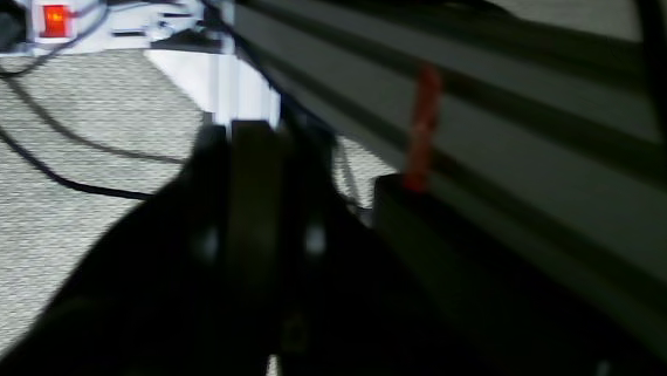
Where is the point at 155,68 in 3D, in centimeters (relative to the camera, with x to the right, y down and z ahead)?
(-17.7, -11.8, 61.0)

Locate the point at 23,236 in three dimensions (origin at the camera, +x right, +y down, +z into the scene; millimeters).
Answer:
(-322, 50, 624)

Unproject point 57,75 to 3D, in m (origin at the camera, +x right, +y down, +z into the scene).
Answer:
(-0.264, -0.108, 0.578)

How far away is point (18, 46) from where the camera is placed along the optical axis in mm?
476

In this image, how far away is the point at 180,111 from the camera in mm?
639

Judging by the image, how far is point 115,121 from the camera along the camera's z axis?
61.6 cm

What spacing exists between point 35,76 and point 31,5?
0.12m

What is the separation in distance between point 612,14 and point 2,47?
0.69 metres

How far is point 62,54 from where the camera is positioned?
526 millimetres

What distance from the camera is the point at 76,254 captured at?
2.150 ft

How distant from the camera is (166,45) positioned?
53.7 cm

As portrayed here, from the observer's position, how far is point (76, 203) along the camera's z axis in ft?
2.08

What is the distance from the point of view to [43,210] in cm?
62.2

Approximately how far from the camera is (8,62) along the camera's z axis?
1.796 ft

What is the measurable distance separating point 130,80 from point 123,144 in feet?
0.22
